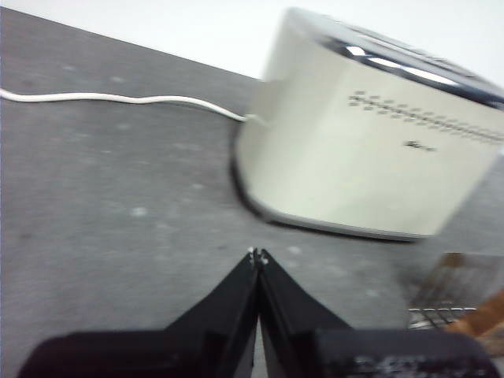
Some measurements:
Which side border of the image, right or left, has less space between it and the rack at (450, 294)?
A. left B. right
B. right
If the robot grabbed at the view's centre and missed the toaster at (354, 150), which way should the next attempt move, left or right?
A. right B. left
A. right
